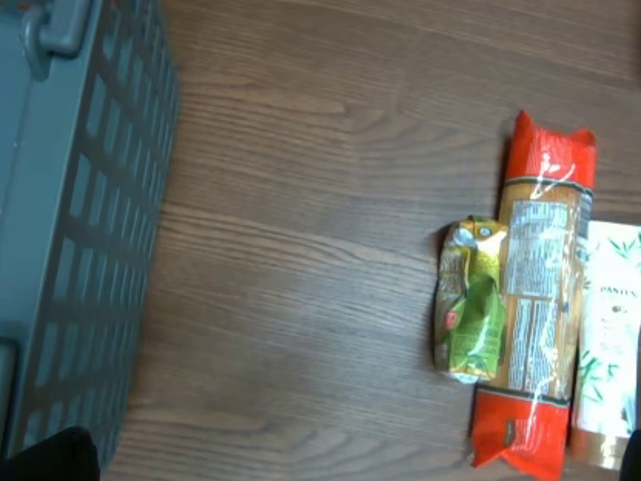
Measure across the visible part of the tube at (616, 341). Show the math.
Real span ≈ 21.0 cm
Edges: (603, 466), (630, 226)
Span in the image = √((630 - 603)² + (466 - 226)²) = 242 px
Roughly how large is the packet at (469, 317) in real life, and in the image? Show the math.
Real span ≈ 12.8 cm
Edges: (468, 383), (471, 218)
Span in the image = √((471 - 468)² + (383 - 218)²) = 165 px
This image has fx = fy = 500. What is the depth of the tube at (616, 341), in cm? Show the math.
Distance from the camera = focal length · real span / span in the image = 500 · 21.0 / 242 = 43.4 cm
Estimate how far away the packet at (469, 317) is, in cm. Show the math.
Distance from the camera = focal length · real span / span in the image = 500 · 12.8 / 165 = 38.8 cm
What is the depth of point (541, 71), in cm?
47.5
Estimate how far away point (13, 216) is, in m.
0.168
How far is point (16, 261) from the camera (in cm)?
16.8
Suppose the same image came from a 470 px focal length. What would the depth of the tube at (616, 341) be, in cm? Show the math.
Distance from the camera = focal length · real span / span in the image = 470 · 21.0 / 242 = 40.8 cm
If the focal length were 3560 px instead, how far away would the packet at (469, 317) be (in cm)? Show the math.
Distance from the camera = focal length · real span / span in the image = 3560 · 12.8 / 165 = 276.2 cm
